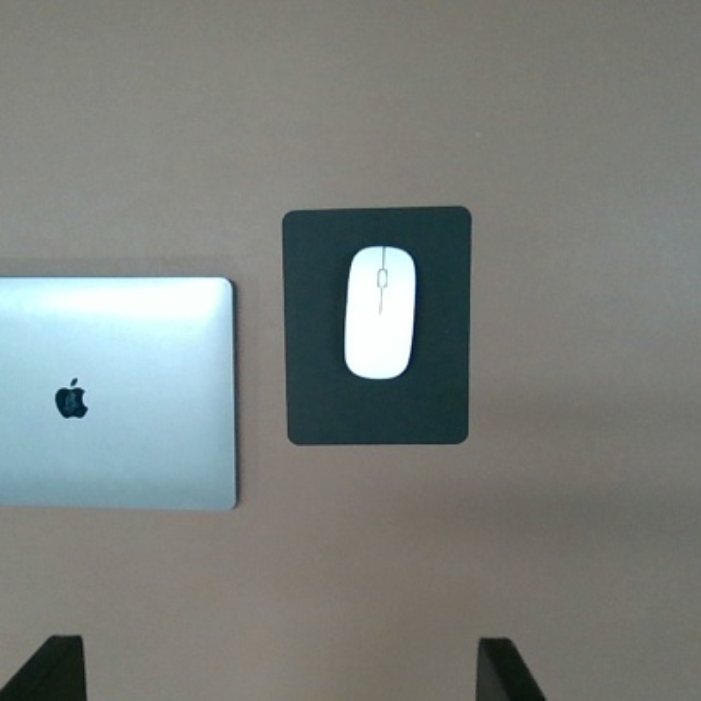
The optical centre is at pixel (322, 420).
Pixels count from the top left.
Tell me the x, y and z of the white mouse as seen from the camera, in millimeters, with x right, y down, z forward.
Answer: (49, -91, 571)
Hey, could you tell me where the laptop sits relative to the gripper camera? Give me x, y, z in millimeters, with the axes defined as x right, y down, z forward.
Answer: (-234, -26, 608)
